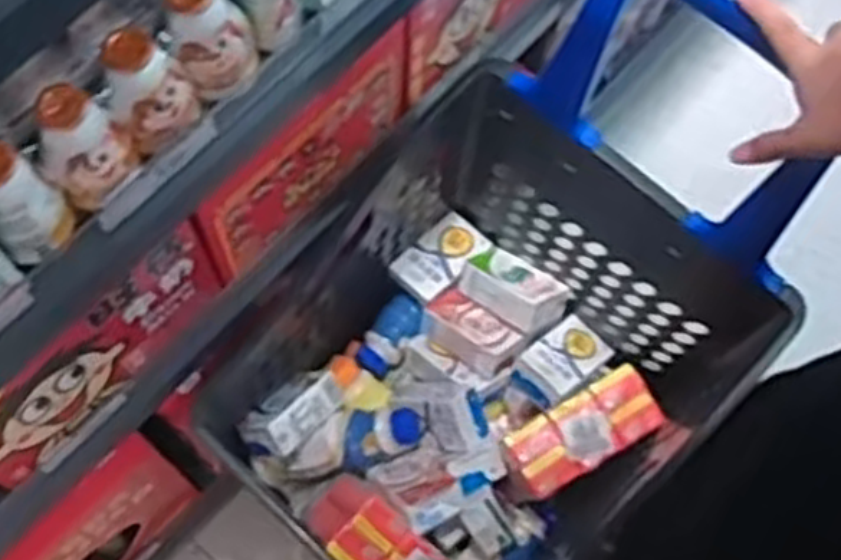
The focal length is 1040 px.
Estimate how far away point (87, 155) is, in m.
0.667
